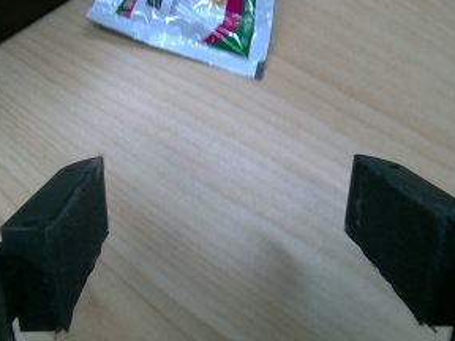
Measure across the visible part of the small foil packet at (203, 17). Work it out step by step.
True size ≈ 8.6 cm
Opposite edges: (87, 12), (272, 20)
Apparent size = √((272 - 87)² + (20 - 12)²) = 185 px
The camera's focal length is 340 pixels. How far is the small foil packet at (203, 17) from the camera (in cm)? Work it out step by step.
Distance = focal length · true size / apparent size = 340 · 8.6 / 185 = 15.8 cm
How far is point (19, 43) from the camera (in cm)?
15.0
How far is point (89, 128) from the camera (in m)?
0.135
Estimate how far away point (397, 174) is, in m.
0.078
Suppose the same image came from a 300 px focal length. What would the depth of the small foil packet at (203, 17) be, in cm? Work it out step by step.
Distance = focal length · true size / apparent size = 300 · 8.6 / 185 = 13.9 cm
